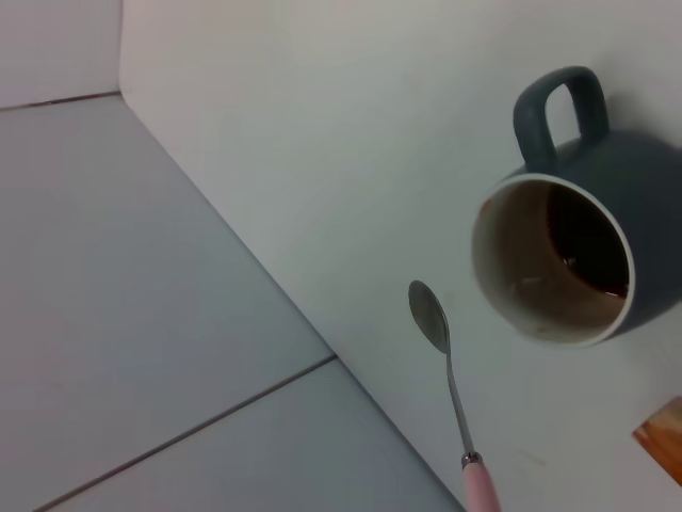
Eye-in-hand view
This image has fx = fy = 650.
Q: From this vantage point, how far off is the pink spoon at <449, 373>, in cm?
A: Its depth is about 46.3 cm.
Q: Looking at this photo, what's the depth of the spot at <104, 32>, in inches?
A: About 26.8 in.
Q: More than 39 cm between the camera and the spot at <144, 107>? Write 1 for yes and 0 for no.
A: 1
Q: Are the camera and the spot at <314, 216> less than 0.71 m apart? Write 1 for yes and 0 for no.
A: 1
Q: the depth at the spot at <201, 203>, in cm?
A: The camera is 66.2 cm from the spot at <201, 203>.
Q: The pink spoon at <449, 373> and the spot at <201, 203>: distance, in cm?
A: They're about 32.5 cm apart.
